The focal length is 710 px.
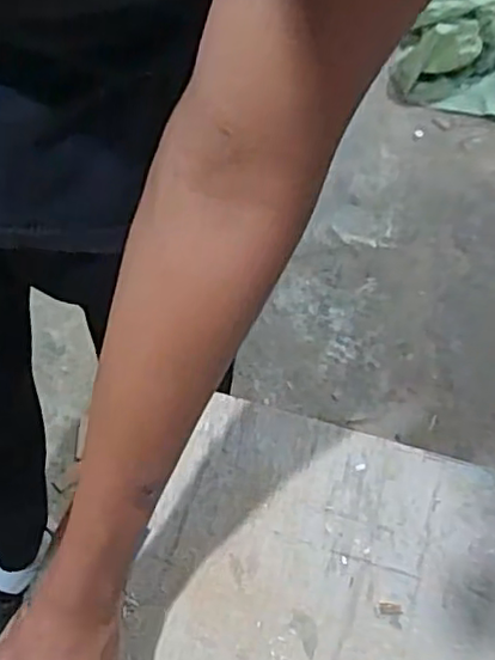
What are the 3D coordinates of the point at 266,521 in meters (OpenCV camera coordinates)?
(0.015, 0.159, 0.570)

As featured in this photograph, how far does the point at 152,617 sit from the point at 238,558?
3.31 inches

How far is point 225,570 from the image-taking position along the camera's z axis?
1.767 ft

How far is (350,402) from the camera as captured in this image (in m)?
1.504

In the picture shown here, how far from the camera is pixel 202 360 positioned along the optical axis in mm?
361

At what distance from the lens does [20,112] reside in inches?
16.54

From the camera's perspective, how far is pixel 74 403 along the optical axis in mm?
1402

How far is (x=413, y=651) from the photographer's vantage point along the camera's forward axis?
518 mm

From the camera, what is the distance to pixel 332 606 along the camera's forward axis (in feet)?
1.741

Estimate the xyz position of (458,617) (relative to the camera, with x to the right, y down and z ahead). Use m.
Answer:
(0.161, 0.222, 0.540)

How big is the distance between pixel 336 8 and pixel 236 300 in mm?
124

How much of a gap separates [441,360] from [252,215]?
1.305 metres

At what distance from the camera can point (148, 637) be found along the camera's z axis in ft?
1.639

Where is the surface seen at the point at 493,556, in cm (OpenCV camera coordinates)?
(19.4, 18.4, 57.4)

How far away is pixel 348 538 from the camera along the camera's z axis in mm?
568
